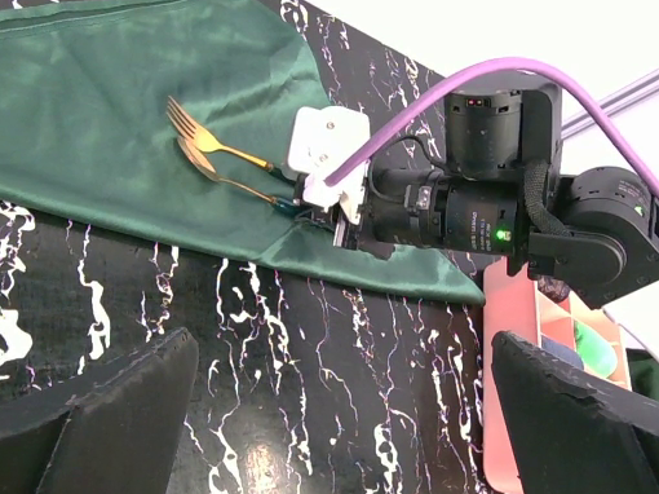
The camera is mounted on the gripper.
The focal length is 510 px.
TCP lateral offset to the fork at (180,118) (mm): left by 146
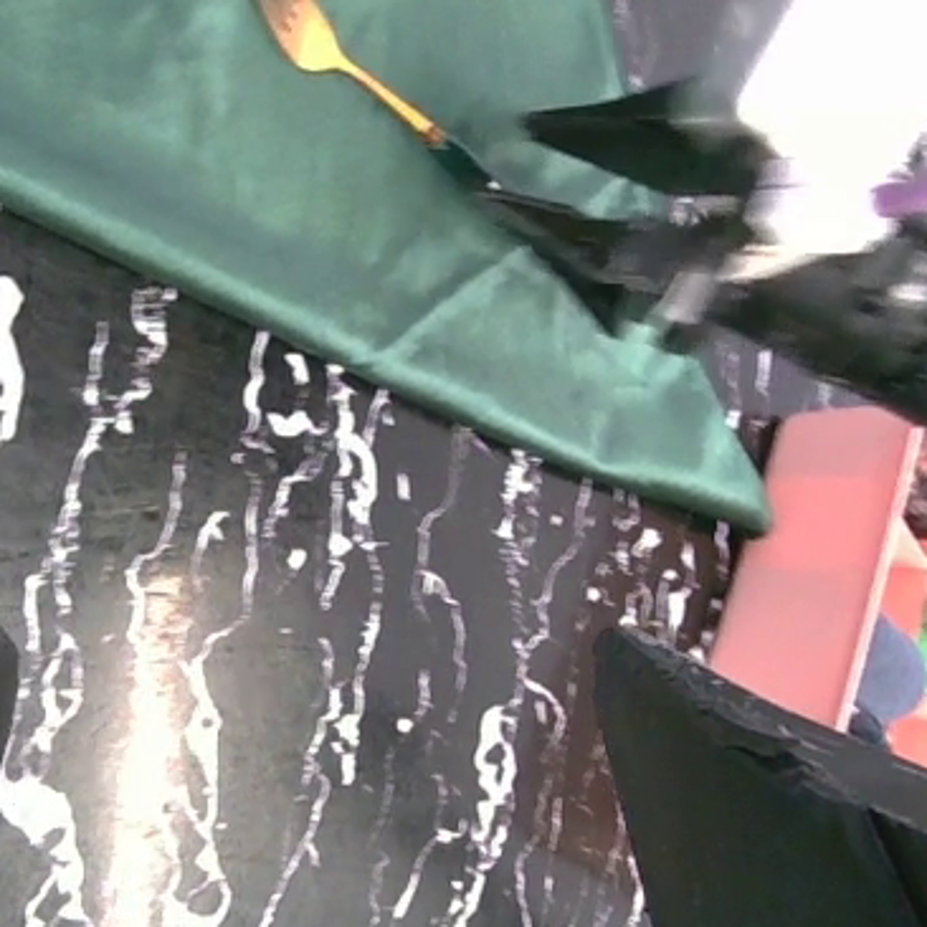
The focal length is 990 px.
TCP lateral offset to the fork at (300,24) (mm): left by 8
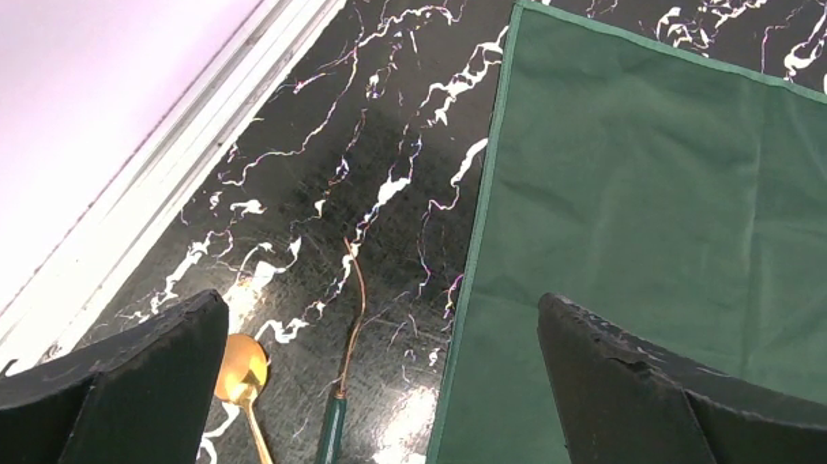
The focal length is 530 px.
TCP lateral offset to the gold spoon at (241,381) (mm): left by 99
